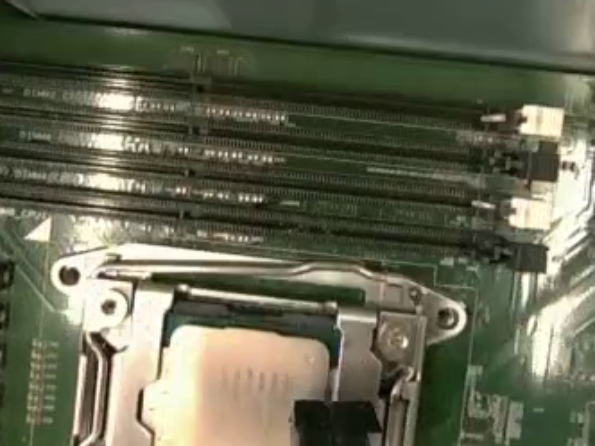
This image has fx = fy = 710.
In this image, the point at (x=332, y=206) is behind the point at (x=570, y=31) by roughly 4.7 cm.
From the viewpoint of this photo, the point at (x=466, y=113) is 17.2 cm away.
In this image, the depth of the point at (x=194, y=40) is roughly 17.2 cm.
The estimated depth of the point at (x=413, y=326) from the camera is 17.6 cm.
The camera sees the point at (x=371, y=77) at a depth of 17.2 cm.
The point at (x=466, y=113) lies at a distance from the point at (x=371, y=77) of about 2.5 cm.
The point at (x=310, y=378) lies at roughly 17.5 cm from the camera.
